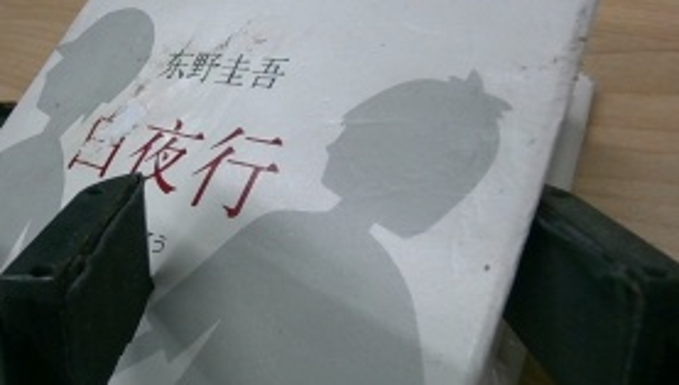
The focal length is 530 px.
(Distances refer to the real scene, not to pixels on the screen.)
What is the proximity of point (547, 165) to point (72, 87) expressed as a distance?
126mm

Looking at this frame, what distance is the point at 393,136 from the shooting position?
0.282ft

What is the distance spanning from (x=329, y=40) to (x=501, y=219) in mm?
49

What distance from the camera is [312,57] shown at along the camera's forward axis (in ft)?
0.33

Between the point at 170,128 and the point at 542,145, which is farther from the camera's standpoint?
the point at 170,128

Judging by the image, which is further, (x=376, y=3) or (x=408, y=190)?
(x=376, y=3)

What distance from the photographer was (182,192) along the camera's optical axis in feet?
0.35

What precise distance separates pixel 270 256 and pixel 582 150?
8.7 cm

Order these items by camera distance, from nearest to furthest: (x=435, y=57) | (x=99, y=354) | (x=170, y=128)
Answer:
(x=99, y=354)
(x=435, y=57)
(x=170, y=128)

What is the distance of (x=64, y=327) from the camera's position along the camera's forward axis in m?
0.06

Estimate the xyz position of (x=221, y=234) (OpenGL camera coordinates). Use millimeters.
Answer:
(-21, -7, -92)

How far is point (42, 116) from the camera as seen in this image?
0.459 ft

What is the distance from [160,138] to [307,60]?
45mm

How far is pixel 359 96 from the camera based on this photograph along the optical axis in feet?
0.30

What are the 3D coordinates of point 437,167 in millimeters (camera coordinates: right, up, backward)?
(14, 4, -80)

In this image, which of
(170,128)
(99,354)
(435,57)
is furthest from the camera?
(170,128)

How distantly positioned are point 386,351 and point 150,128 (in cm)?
8.6

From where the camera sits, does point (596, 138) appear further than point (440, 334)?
Yes

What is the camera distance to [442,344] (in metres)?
0.07

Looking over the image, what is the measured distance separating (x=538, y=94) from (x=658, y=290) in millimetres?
31

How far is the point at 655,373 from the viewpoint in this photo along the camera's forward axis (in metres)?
0.07

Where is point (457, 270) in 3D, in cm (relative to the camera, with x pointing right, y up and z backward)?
(1.5, -1.0, -7.2)

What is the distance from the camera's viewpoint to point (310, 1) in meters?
0.11
